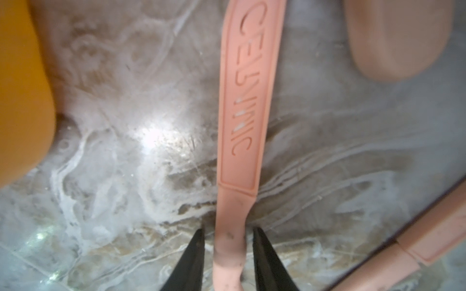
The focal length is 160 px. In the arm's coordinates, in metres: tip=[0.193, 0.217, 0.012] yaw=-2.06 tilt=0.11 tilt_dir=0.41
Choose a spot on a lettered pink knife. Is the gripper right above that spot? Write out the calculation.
Lettered pink knife: at (242, 101)
Going straight down, the gripper lands at: (230, 237)
Offset right in the picture ≈ 0.003 m
Offset up in the picture ≈ 0.074 m
Picture right, in the arm's axes = (cos(yaw), sin(yaw)) = (cos(-2.06), sin(-2.06)) = (-0.470, -0.883)
Picture up, in the arm's axes = (-sin(yaw), cos(yaw)) = (0.883, -0.470)
Move = offset right × picture right + offset up × picture up = 0.003 × (-0.470, -0.883) + 0.074 × (0.883, -0.470) = (0.064, -0.037) m
Target = tip + move = (0.193, 0.217) + (0.064, -0.037) = (0.257, 0.180) m
Distance to move = √(0.064² + (-0.037)²) = 0.074 m
Lined up (within 0.02 m)? 0.074 ≥ 0.02, so no
